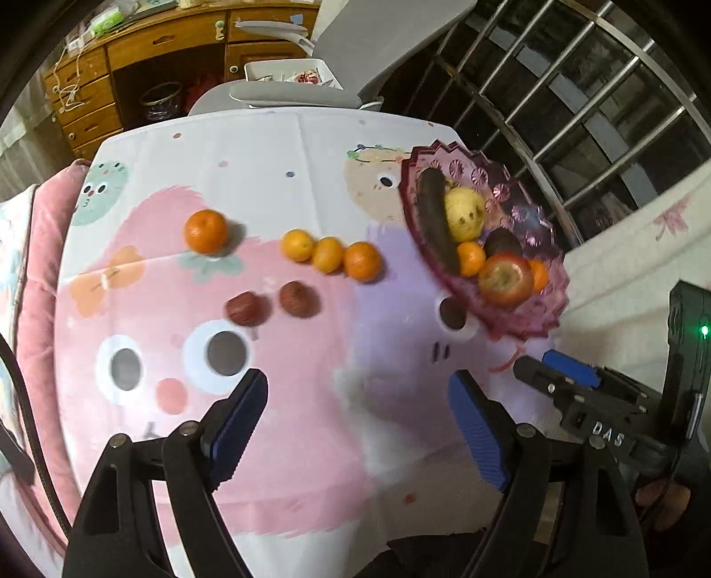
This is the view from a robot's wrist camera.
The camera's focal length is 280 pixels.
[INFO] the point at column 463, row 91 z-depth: 0.54 meters
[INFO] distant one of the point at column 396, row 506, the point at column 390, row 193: the point at column 390, row 193
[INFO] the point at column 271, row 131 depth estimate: 0.33 meters
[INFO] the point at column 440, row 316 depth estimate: 0.30 meters
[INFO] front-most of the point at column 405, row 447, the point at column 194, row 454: the point at column 194, row 454
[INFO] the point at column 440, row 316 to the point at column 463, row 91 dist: 0.63 meters
